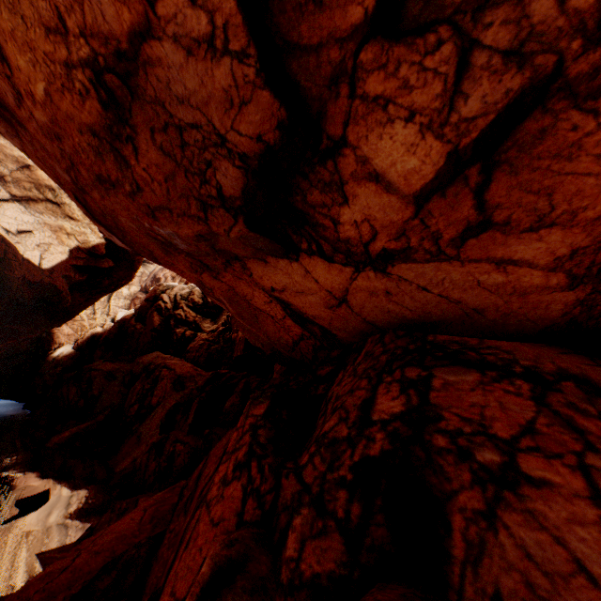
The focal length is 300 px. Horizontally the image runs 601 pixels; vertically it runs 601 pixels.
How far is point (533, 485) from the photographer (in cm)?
297

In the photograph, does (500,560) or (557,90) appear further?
(557,90)

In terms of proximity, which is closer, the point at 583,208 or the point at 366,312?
the point at 583,208

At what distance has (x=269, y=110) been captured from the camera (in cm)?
475

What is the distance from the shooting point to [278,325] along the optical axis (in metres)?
10.4

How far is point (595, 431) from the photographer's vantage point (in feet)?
10.5

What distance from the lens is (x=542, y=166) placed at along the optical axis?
4.05 m

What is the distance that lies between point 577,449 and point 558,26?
4479 mm

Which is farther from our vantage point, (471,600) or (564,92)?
(564,92)

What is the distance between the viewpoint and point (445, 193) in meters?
4.68

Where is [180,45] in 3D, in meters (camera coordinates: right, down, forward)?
(-1.86, -3.97, 4.68)

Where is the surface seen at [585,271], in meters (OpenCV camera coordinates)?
(4.33, -0.44, 4.57)

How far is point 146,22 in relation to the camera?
15.2 feet

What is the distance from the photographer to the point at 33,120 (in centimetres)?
745

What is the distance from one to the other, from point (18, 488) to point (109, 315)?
32.0m

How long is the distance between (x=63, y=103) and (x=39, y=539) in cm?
1741

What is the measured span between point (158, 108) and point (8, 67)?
12.7 feet

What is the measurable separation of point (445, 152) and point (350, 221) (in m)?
1.97

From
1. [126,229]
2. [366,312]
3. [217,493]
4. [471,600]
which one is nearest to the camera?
[471,600]

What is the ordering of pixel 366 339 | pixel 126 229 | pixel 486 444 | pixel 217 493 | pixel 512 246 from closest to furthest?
pixel 486 444 → pixel 512 246 → pixel 217 493 → pixel 366 339 → pixel 126 229

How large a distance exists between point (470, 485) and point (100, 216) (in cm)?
1082

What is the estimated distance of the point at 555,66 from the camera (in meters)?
3.43

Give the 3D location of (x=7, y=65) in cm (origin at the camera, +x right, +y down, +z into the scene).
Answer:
(-635, -511, 653)
